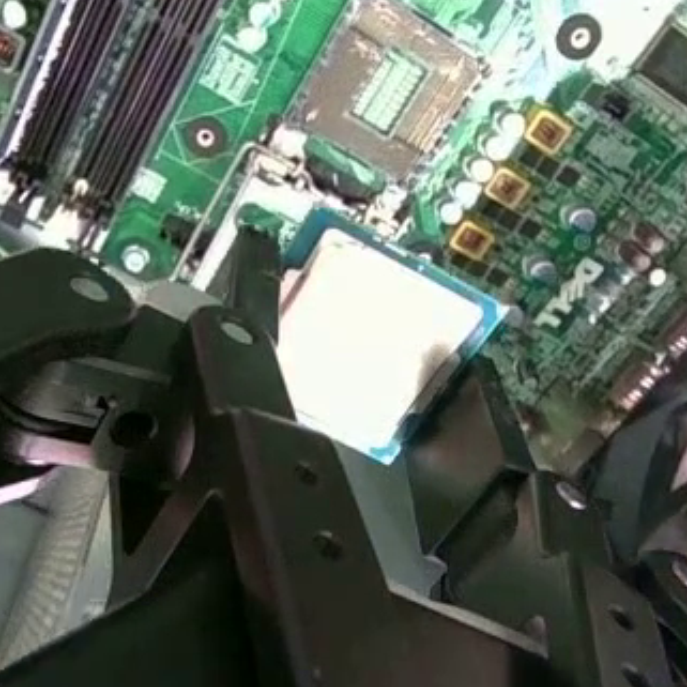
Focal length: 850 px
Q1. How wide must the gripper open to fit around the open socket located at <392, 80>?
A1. To grasp the open socket located at <392, 80>, the gripper must open about 41 millimetres.

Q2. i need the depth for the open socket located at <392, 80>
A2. The open socket located at <392, 80> lies at roughly 231 millimetres from the camera.

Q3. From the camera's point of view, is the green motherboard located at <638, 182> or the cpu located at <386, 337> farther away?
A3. Of the cpu located at <386, 337> and the green motherboard located at <638, 182>, the more remote from the camera is the green motherboard.

